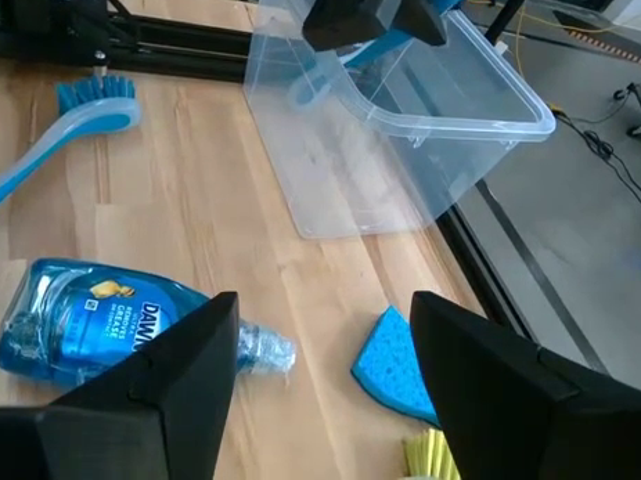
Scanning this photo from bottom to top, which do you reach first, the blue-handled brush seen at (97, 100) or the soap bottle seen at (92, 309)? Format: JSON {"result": "the soap bottle"}
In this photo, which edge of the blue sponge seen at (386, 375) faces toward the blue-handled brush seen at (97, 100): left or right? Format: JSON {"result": "left"}
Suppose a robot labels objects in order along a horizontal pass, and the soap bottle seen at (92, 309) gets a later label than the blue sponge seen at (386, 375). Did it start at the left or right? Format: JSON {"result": "right"}
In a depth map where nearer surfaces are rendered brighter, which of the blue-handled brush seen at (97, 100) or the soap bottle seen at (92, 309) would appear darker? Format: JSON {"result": "the blue-handled brush"}
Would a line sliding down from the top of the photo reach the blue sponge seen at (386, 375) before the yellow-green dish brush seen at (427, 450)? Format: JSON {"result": "yes"}
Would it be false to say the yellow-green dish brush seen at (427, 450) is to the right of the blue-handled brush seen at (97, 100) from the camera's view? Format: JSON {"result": "no"}
